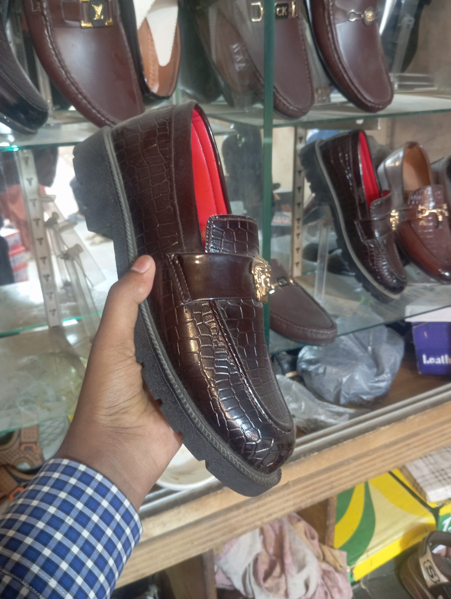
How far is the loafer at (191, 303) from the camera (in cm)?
36.0
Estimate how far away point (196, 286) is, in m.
0.307
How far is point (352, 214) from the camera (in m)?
0.757
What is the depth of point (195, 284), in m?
0.307
